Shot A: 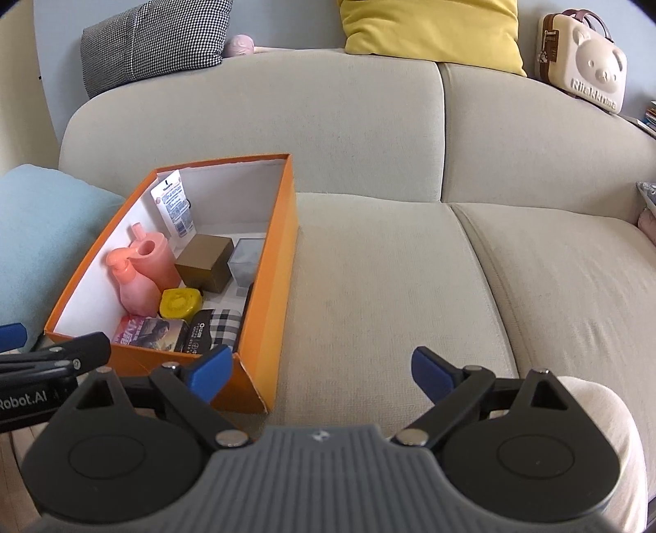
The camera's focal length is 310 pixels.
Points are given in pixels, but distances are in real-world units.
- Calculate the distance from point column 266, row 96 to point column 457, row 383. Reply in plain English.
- Going straight from point column 266, row 96 to point column 457, row 383 covers 56.1 cm.
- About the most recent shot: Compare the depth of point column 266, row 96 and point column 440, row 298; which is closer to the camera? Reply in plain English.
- Between point column 266, row 96 and point column 440, row 298, the one more in the foreground is point column 440, row 298.
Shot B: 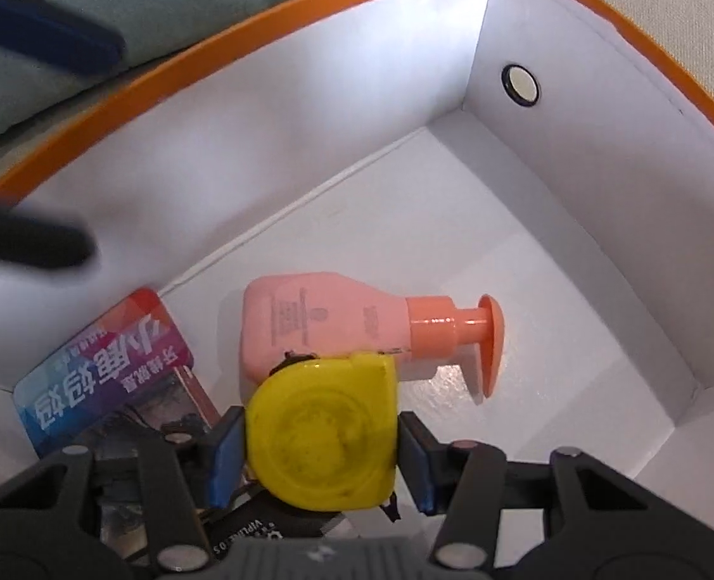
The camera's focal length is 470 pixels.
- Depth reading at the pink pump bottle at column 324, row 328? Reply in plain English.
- From the viewpoint of this photo, the pink pump bottle at column 324, row 328 is 16.8 cm away.
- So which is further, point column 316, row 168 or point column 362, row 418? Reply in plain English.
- Of the two, point column 316, row 168 and point column 362, row 418, the farther is point column 316, row 168.
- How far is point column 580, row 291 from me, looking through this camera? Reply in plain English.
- Point column 580, row 291 sits 21.3 cm from the camera.
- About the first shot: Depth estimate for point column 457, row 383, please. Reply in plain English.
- In camera coordinates, point column 457, row 383 has a depth of 8.8 cm.
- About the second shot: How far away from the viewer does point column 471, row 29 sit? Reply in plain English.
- Relative to the camera, point column 471, row 29 sits at a depth of 19.6 cm.
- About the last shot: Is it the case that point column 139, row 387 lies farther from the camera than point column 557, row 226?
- No.
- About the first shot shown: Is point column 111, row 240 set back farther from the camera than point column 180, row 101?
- No.
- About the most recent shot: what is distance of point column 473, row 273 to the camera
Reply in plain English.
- From where the picture was taken, point column 473, row 273 is about 21.5 cm away.
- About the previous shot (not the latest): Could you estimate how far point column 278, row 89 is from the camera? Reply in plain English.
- Point column 278, row 89 is at a depth of 46.8 cm.
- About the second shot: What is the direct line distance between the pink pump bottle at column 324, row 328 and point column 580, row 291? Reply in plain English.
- The distance separating the pink pump bottle at column 324, row 328 and point column 580, row 291 is roughly 13.1 cm.
